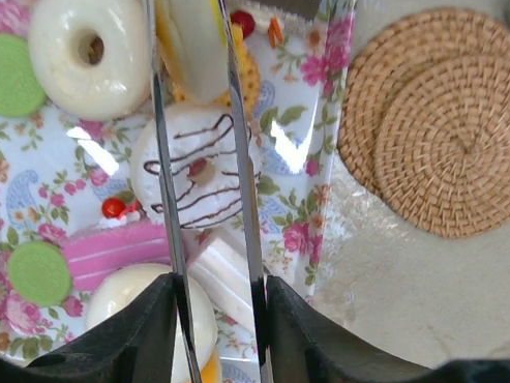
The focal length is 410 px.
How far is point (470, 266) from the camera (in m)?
0.251
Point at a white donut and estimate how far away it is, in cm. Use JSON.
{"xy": [79, 11], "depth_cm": 19.4}
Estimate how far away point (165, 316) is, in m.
0.111
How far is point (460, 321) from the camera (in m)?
0.262
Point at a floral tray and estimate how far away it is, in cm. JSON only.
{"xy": [35, 184], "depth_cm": 25.2}
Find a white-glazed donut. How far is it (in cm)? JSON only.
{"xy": [201, 133], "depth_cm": 18.9}
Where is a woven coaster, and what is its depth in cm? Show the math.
Location: (462, 146)
Opposite edges: (461, 57), (461, 236)
Apparent size = 236 − 57 = 179 px
Real size ≈ 9.7 cm
Distance from the camera = focal length × real size ÷ apparent size = 410 × 9.7 ÷ 179 = 22.2 cm
